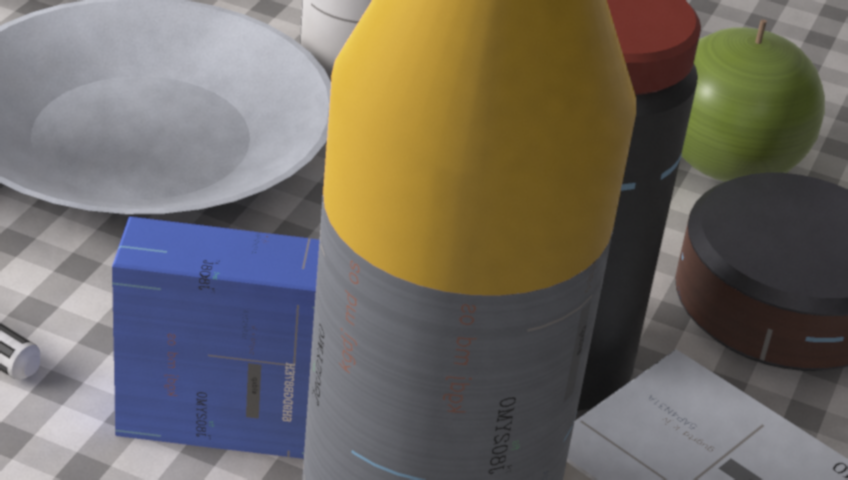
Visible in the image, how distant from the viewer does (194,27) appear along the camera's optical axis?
0.77 metres

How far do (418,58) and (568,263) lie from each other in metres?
0.07

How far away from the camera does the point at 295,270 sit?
548 millimetres

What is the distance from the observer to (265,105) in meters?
0.74

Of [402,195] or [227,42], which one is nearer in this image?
[402,195]

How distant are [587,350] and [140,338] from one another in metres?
0.16

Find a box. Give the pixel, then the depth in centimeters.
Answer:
(213,336), 55.7 centimeters

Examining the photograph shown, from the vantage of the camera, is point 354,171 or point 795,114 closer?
point 354,171

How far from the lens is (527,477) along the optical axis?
476 mm

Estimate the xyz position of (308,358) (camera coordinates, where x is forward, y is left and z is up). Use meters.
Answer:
(0.559, 0.037, -0.038)

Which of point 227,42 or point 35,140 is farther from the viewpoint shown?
point 227,42

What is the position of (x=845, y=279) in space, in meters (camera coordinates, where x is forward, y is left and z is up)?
(0.636, -0.153, -0.014)

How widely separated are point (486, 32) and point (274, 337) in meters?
0.19

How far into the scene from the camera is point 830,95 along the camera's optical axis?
0.80m

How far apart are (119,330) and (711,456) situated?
0.20m

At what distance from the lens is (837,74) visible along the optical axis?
818mm

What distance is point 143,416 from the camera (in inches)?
22.84

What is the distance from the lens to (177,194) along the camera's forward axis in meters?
0.69
